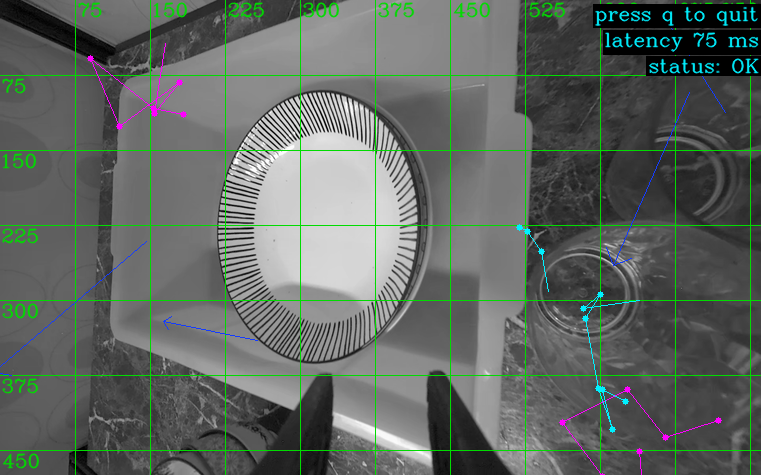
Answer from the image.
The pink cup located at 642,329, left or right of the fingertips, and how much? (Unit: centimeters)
17.6 centimeters to the right.
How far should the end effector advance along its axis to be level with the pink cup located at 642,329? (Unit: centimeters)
Around 6.8 centimeters.
